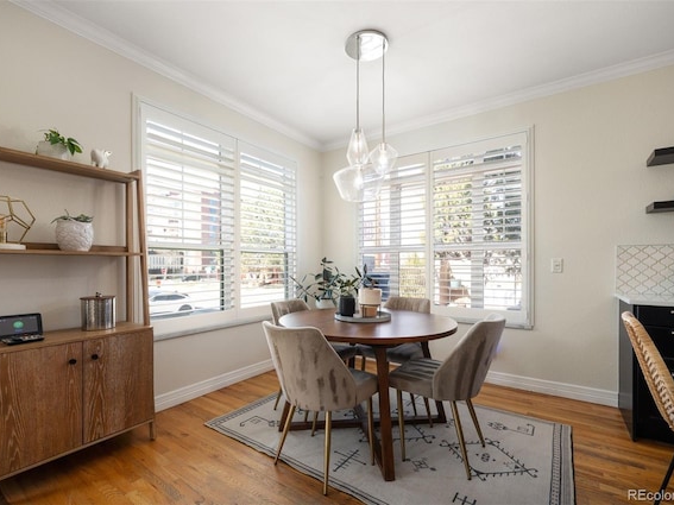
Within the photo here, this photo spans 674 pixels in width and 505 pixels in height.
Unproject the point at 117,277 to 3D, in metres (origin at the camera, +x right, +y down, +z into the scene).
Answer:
(-1.57, 0.18, 2.44)

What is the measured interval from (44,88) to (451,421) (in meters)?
3.49

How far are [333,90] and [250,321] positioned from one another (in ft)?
7.66

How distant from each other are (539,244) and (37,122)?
3.86m

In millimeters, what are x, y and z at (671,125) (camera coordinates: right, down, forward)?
(2492, -951, 2720)

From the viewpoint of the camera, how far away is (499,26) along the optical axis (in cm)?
234

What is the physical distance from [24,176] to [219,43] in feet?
4.97

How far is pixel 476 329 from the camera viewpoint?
1.86 metres

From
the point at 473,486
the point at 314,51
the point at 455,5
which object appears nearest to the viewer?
the point at 473,486

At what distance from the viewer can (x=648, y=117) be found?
9.17 ft

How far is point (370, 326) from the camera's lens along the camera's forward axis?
2189mm

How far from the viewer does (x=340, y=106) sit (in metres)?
3.50

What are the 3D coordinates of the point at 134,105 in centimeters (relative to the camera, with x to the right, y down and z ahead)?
(-151, -110, 256)

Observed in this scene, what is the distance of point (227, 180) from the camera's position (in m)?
3.29

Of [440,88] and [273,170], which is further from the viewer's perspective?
[273,170]

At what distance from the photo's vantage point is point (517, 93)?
325 centimetres

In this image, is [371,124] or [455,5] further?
[371,124]

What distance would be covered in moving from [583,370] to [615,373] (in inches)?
8.1

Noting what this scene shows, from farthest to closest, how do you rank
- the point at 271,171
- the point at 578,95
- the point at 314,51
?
the point at 271,171 → the point at 578,95 → the point at 314,51

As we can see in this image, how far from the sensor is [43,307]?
2058 mm

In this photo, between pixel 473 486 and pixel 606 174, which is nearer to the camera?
pixel 473 486

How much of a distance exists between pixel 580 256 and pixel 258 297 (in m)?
2.97

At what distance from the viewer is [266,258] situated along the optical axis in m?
3.77
